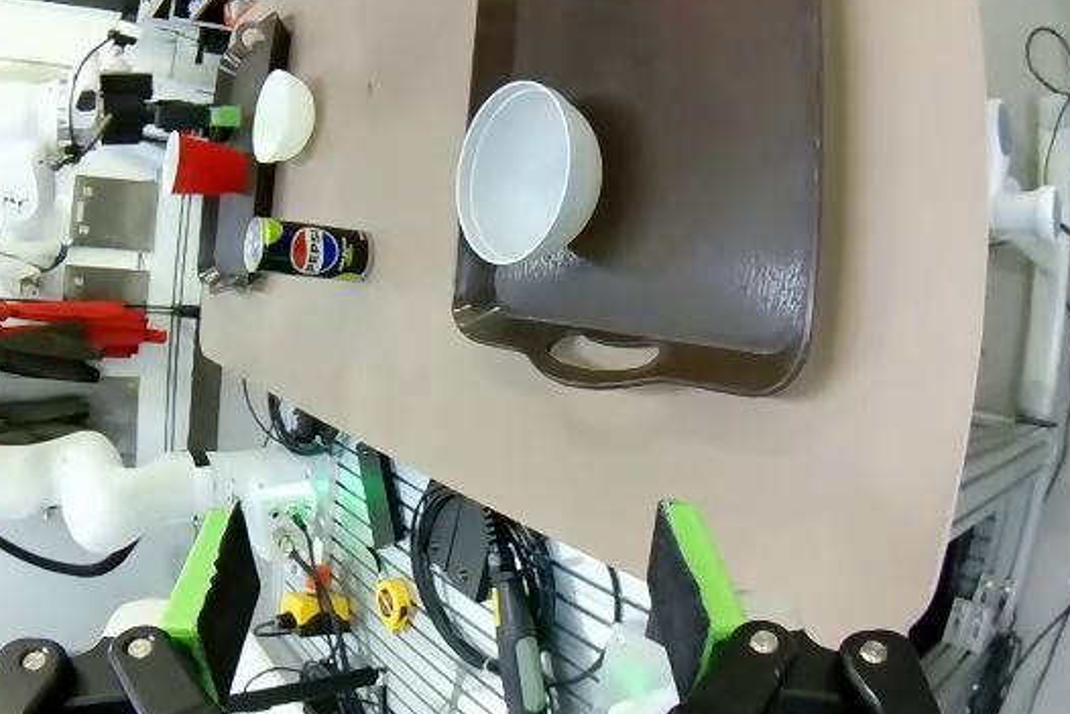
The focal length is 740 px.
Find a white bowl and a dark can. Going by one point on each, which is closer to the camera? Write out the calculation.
White bowl: pixel (527, 188), depth ≈ 48.4 cm
Dark can: pixel (279, 247), depth ≈ 66.4 cm
Depths: 48.4 < 66.4
Closer to the camera: white bowl
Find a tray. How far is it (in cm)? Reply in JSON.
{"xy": [690, 64], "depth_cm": 39.0}
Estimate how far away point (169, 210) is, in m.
4.585
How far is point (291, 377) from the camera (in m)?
0.879
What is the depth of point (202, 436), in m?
4.731
